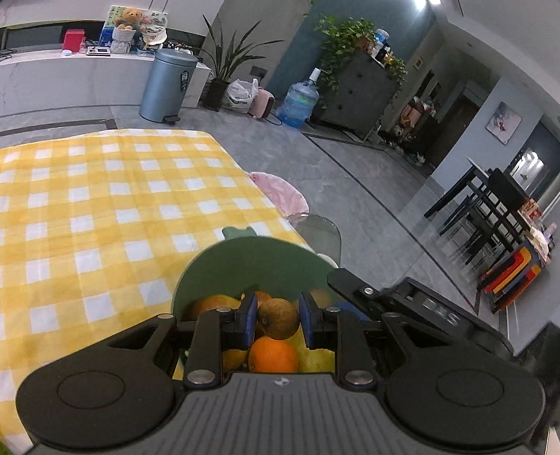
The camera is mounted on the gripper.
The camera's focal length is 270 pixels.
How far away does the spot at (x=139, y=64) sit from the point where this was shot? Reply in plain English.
From the lens, the spot at (x=139, y=64) is about 3.7 feet away.
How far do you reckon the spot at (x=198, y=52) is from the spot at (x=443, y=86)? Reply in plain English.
The straight-line distance between the spot at (x=198, y=52) and the spot at (x=443, y=86) is 14.3 feet.
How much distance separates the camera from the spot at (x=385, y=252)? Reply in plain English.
The spot at (x=385, y=252) lies at roughly 4.6 feet from the camera.
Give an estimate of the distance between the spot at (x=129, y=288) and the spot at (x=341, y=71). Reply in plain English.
The distance separating the spot at (x=129, y=288) and the spot at (x=341, y=71) is roughly 8.3 feet.
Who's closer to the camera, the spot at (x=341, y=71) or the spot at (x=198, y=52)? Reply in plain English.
Comparing the spot at (x=341, y=71) with the spot at (x=198, y=52), the nearer to the camera is the spot at (x=198, y=52).
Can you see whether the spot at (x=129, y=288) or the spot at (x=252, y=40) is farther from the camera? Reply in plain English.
Ranking the spot at (x=129, y=288) and the spot at (x=252, y=40) by depth, the farther comes out as the spot at (x=252, y=40).
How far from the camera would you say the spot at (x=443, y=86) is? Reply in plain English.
Measured from the camera, the spot at (x=443, y=86) is 12.2 feet away.
